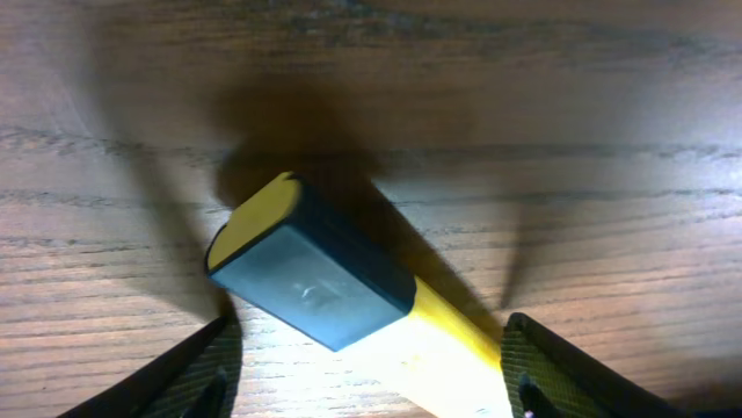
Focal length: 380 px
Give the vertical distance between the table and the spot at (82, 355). It's 0 in up.
